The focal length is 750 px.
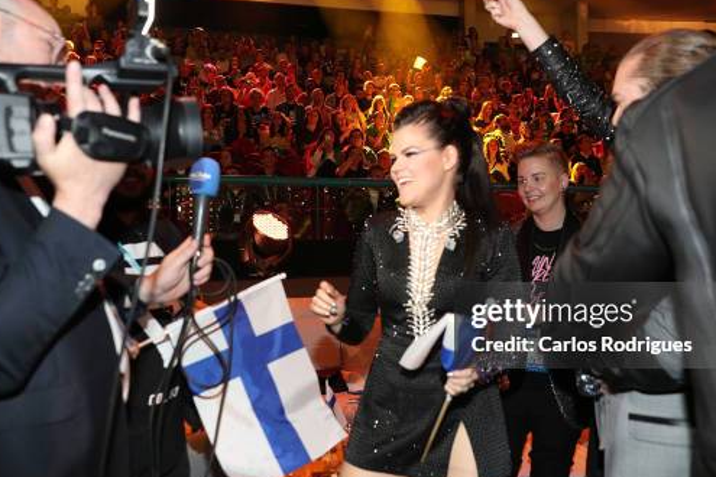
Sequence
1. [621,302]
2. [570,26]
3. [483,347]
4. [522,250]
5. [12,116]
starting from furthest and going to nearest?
[570,26] → [522,250] → [483,347] → [621,302] → [12,116]

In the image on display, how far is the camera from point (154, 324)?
2473 millimetres

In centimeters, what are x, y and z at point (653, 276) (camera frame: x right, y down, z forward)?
(54, 7, 135)

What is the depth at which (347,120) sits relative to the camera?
34.6 feet

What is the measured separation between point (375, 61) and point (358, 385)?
1024cm

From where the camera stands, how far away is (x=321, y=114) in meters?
10.1

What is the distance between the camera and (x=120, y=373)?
1728mm

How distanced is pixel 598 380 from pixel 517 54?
14222mm

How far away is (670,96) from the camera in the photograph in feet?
3.90

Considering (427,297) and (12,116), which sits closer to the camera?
(12,116)

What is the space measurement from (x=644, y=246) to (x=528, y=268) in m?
2.35

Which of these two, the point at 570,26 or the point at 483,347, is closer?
the point at 483,347

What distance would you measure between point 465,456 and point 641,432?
69 centimetres

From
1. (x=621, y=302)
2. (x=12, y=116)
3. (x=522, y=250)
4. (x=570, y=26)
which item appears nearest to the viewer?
(x=12, y=116)

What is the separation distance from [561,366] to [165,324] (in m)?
1.38

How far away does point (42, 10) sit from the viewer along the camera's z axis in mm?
1812

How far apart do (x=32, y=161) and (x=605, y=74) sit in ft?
49.8

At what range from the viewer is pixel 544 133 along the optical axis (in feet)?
39.4

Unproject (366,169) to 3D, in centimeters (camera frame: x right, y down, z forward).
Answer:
(11, -83, 902)

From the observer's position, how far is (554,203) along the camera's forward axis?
3645 mm

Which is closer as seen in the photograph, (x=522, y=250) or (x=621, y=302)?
(x=621, y=302)

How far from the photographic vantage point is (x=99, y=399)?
1691 millimetres

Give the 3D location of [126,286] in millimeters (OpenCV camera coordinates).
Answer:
(-659, 138, 2156)
